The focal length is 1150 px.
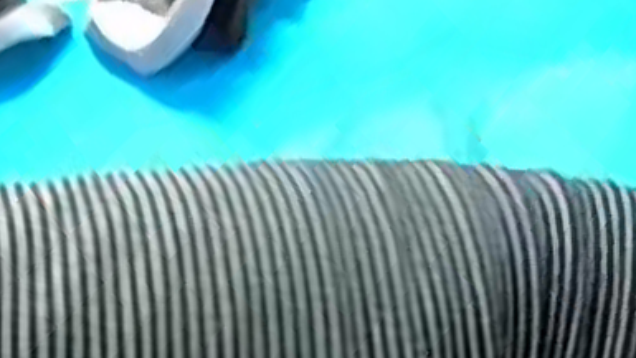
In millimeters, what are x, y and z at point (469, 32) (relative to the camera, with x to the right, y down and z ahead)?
(122, -118, 919)

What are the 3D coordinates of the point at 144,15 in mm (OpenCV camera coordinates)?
(-135, -127, 897)

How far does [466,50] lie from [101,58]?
288mm

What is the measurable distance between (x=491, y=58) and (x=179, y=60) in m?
0.25

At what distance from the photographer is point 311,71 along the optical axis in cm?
89.3

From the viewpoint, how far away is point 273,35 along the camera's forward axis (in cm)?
91.9

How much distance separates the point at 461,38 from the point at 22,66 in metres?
0.34

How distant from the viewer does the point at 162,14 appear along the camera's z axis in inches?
35.10

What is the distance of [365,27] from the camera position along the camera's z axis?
912mm

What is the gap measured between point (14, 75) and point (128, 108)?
0.316ft

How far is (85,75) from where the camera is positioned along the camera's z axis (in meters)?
0.88

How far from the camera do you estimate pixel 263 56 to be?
2.951 ft

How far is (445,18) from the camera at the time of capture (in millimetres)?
916

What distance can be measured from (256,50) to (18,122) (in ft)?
0.62

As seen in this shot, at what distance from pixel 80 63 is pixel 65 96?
3.4 cm

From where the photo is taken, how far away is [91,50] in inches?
35.65

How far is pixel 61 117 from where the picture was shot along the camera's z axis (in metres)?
0.85

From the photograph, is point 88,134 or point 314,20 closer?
point 88,134

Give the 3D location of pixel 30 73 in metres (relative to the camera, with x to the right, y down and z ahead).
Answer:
(-0.218, -0.080, 0.880)
